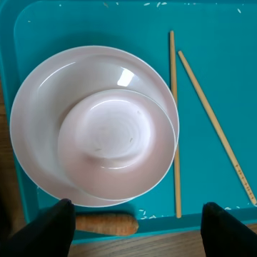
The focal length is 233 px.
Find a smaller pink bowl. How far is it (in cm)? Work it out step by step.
Position in the image: (113, 143)
Opposite edges: (75, 185), (156, 104)
Size in the image = √((156 - 75)² + (185 - 104)²) = 115 px
Real size ≈ 12.5 cm
Distance from the camera = focal length × real size / size in the image = 233 × 12.5 / 115 = 25.3 cm
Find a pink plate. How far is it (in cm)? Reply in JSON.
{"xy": [35, 128], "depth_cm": 25.6}
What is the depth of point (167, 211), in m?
0.323
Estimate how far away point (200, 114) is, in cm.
29.4
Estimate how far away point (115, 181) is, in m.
0.274
